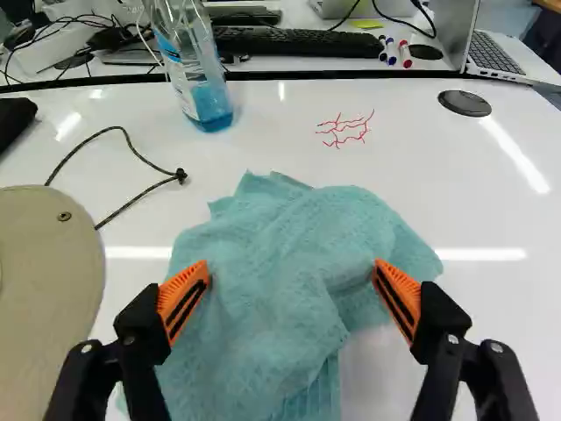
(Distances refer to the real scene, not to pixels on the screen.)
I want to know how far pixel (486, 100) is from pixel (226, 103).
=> Straight line: 46.2 centimeters.
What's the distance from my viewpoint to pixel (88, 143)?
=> Close to 31.3 centimeters.
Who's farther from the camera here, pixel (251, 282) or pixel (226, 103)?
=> It would be pixel (226, 103).
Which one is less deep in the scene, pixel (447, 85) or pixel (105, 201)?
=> Pixel (105, 201), it seems.
